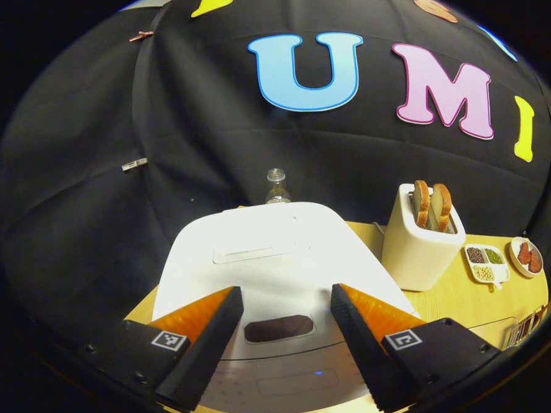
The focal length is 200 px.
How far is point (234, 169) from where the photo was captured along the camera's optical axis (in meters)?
0.625

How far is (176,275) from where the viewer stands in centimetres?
17.5

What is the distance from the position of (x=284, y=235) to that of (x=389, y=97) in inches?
19.31

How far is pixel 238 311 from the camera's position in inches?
5.12

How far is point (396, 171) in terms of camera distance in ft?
1.557

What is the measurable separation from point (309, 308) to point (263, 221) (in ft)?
0.481

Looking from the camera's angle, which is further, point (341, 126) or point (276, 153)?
point (276, 153)

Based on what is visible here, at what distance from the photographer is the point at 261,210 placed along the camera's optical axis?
28.6 centimetres

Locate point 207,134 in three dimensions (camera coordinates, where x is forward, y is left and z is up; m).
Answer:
(0.593, 0.228, 0.270)

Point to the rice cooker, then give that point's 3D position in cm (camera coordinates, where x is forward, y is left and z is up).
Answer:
(282, 258), at (19.4, -0.7, -6.0)

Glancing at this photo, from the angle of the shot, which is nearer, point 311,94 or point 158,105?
point 311,94

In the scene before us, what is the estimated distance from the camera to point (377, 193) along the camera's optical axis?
52.8cm

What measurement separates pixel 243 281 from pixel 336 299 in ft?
0.281

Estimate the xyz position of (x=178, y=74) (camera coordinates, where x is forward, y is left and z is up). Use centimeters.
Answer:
(49.4, 35.3, 53.6)

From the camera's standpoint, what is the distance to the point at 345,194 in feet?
1.857

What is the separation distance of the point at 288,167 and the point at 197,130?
0.347m

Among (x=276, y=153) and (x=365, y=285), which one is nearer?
(x=365, y=285)

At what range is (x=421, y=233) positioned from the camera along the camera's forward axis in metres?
0.246
